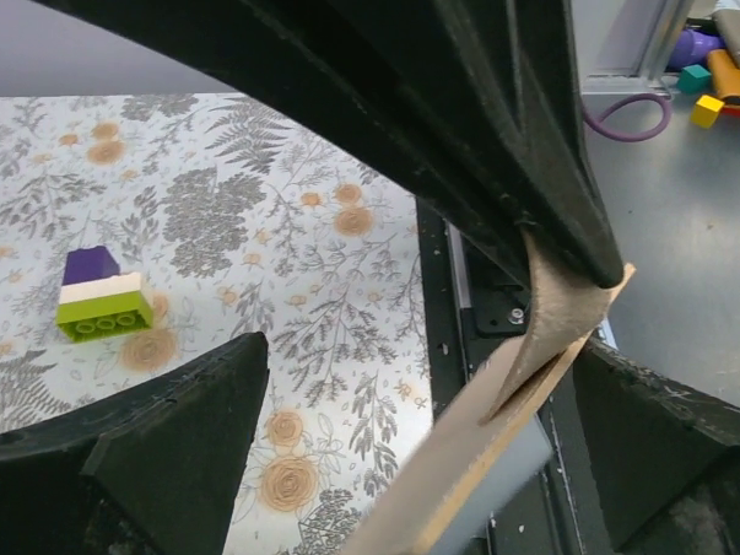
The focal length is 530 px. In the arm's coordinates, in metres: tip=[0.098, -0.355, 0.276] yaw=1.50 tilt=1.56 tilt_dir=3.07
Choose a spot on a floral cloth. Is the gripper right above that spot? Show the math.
Floral cloth: at (263, 228)
Where the gripper would land: (415, 347)
Error right in the picture ≈ -0.155 m
Error up in the picture ≈ 0.295 m
Picture right, in the arm's axes = (cos(yaw), sin(yaw)) = (cos(1.50), sin(1.50)) = (0.071, 0.997)
Picture up, in the arm's axes = (-sin(yaw), cos(yaw)) = (-0.997, 0.071)
Move = error right × picture right + error up × picture up = -0.155 × (0.071, 0.997) + 0.295 × (-0.997, 0.071) = (-0.305, -0.134) m
Goal = tip + move = (0.098, -0.355) + (-0.305, -0.134) = (-0.207, -0.489) m
Length of the move = √((-0.305)² + (-0.134)²) = 0.333 m
Lined up (within 0.02 m)? 0.333 ≥ 0.02, so no
